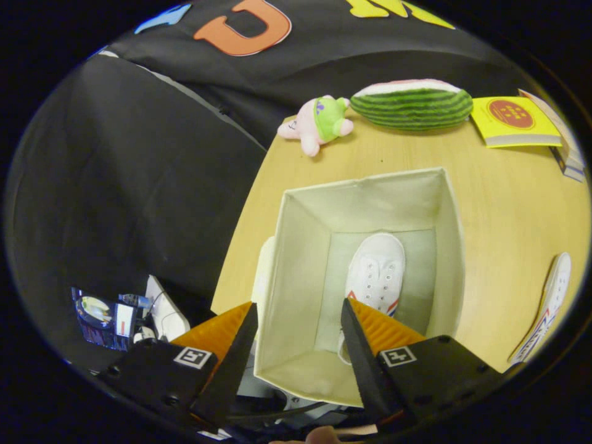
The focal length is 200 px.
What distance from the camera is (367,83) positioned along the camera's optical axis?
1.456 feet

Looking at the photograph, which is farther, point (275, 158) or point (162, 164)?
point (162, 164)

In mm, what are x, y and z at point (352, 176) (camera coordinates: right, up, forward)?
(124, 117, 416)

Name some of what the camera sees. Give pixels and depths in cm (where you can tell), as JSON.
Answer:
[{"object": "storage box", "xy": [294, 259], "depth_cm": 25.2}, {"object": "worktop", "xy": [504, 203]}]

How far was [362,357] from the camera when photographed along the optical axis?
0.072 metres

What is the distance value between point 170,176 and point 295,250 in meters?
0.788

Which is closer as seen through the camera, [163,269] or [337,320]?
[337,320]

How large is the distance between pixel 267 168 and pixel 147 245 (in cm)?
72.6

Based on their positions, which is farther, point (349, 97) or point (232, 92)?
point (232, 92)

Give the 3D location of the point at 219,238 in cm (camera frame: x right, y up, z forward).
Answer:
(-42.0, -10.1, 102.8)

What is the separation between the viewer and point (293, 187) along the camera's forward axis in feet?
1.635

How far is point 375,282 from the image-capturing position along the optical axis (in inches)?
10.39

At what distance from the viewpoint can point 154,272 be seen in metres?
0.816

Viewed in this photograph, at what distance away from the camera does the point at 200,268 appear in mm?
989

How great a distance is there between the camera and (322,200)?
24.2 cm

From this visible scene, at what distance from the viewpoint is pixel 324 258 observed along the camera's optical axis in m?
0.331

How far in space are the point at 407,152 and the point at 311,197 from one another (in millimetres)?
297

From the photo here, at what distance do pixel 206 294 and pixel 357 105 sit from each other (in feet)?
4.112
